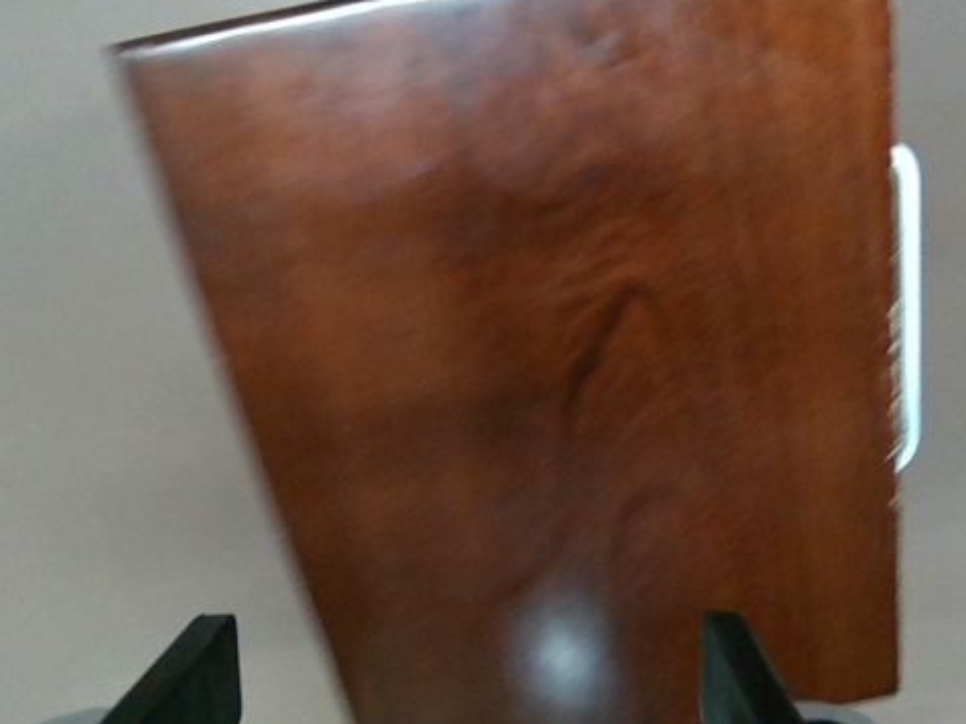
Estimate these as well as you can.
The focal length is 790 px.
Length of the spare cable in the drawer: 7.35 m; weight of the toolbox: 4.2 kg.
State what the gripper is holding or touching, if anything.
The gripper doesn't appear to be holding anything, though a glossy surface lies close to its fingers.
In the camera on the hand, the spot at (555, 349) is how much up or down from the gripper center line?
up: 4.5 cm
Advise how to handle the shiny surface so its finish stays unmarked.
Gently, with soft, clean contact.
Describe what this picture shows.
A slightly blurry view shows a glossy reddish-brown wood-grain panel against a plain greyish background, with a white strip along its right edge and two dark gripper fingertips at the bottom.
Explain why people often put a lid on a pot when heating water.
A lid traps heat and steam, so the water boils sooner and uses less energy.
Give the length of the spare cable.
7.35 m
